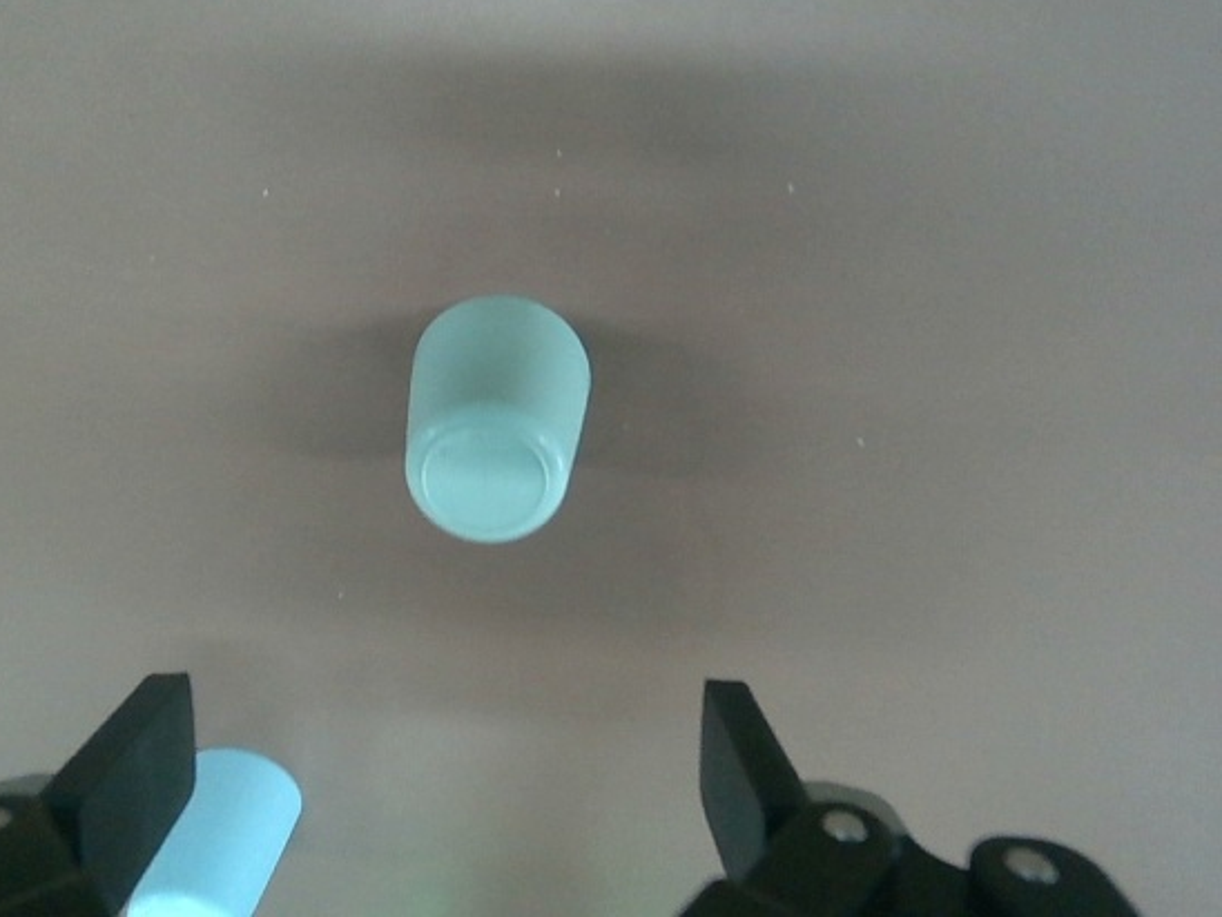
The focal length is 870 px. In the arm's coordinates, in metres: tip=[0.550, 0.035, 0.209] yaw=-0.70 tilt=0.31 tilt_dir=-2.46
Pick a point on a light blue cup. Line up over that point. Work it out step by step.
Light blue cup: pixel (500, 380)
Going straight down, the gripper lands at: (502, 382)
Offset right in the picture ≈ -0.002 m
Offset up in the picture ≈ -0.001 m
Picture right, in the arm's axes = (cos(yaw), sin(yaw)) = (cos(-0.70), sin(-0.70)) = (0.765, -0.644)
Picture up, in the arm's axes = (-sin(yaw), cos(yaw)) = (0.644, 0.765)
Move = offset right × picture right + offset up × picture up = -0.002 × (0.765, -0.644) + (-0.001) × (0.644, 0.765) = (-0.002, 0.001) m
Goal = tip + move = (0.550, 0.035) + (-0.002, 0.001) = (0.548, 0.036) m
Length of the move = √((-0.002)² + 0.001²) = 0.002 m
Lined up already (within 0.02 m)? 0.002 < 0.02, so yes
